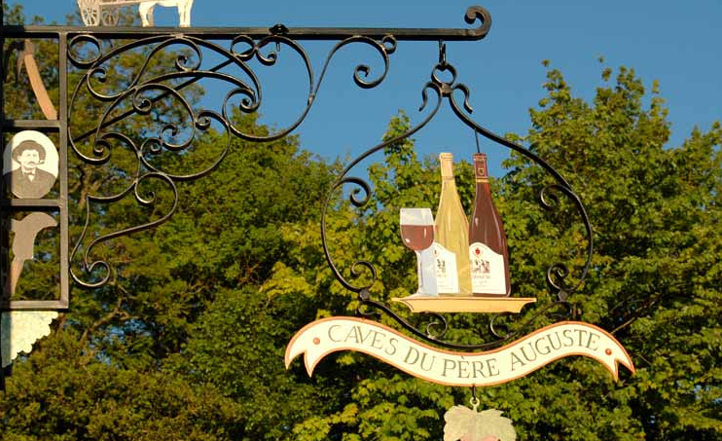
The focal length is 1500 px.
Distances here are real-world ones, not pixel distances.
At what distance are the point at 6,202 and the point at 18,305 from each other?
0.47 metres

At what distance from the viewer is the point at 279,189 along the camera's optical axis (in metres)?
37.1

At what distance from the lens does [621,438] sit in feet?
91.2

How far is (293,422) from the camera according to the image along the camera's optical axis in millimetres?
31283

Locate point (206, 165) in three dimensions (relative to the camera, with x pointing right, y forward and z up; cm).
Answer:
(-397, 3866, 143)

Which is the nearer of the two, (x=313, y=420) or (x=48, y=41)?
(x=313, y=420)

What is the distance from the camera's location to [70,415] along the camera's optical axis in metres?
28.5

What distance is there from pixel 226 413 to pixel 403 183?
576 cm

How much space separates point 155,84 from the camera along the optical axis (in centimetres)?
727

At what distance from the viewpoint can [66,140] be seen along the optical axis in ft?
22.3

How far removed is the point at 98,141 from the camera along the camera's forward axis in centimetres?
721

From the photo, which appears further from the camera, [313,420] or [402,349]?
[313,420]

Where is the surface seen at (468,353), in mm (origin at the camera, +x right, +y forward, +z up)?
(517, 7205, -641)

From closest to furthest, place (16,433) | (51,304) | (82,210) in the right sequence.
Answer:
1. (51,304)
2. (16,433)
3. (82,210)

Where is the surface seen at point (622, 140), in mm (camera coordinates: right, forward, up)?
(5442, 31151, 1662)

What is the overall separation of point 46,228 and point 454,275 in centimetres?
201

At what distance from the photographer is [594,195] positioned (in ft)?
97.9

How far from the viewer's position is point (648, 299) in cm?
3035

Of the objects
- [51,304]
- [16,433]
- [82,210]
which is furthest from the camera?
[82,210]

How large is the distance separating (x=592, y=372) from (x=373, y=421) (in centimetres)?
419

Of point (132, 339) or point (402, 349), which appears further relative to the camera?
point (132, 339)

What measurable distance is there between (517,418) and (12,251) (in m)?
20.5

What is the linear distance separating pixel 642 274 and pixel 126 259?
11.8 meters
